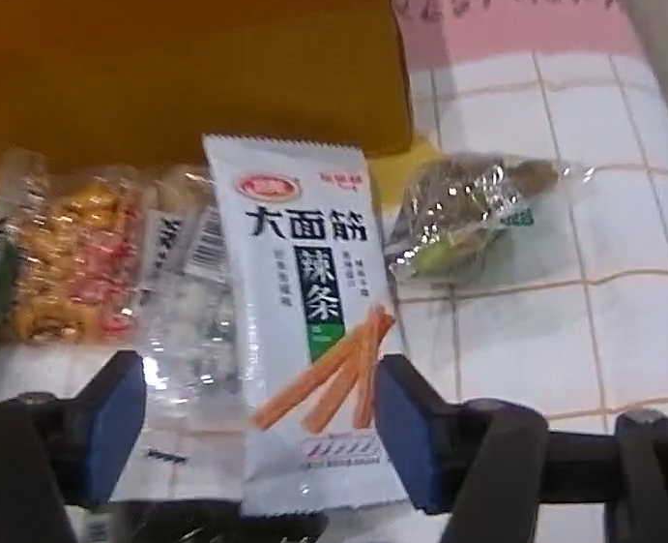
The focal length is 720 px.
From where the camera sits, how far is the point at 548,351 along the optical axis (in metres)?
0.241

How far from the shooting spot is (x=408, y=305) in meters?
0.261

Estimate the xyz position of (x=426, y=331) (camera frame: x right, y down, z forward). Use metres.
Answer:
(0.033, 0.021, 0.254)

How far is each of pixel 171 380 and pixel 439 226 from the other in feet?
0.339

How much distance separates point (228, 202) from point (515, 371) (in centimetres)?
11.3

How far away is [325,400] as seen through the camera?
221 millimetres

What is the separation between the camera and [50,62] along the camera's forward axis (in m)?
0.247

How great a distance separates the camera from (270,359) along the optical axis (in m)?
0.222

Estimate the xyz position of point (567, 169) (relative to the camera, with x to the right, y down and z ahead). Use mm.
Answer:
(94, -39, 278)

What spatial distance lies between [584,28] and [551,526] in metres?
0.230

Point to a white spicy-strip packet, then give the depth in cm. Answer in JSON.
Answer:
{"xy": [316, 320], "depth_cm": 23.3}

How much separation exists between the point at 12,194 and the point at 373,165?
0.152m

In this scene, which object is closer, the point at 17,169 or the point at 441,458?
the point at 441,458

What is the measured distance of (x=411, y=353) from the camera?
251mm

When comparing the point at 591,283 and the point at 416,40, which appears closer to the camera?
the point at 591,283

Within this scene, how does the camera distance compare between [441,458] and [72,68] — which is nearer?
[441,458]

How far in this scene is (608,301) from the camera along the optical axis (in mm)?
246

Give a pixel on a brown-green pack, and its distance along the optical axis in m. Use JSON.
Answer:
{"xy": [476, 214], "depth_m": 0.229}

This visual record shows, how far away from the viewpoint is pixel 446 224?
0.766ft
